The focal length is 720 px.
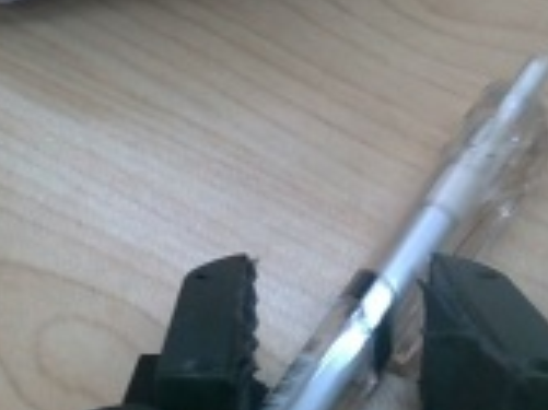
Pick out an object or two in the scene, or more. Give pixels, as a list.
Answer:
- clear pen (405, 283)

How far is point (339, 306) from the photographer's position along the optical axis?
9.6 centimetres

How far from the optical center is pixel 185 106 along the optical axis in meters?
0.138

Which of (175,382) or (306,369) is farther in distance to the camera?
(306,369)

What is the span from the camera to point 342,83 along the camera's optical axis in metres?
0.139

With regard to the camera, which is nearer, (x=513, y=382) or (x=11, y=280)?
(x=513, y=382)

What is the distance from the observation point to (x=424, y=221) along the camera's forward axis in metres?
0.102

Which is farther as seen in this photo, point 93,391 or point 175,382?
point 93,391

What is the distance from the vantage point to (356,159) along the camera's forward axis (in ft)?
0.426

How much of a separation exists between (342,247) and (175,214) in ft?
0.097

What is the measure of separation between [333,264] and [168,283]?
2.8cm

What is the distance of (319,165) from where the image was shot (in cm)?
12.9

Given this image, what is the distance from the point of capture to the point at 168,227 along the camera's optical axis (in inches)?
4.88

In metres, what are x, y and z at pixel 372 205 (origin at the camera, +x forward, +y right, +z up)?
(0.125, 0.017, 0.000)

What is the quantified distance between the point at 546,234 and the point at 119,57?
0.087 metres

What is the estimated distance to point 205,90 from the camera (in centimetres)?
13.9

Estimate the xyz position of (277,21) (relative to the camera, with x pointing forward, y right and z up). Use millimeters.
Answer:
(148, 1, 37)

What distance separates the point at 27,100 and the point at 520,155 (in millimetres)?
92
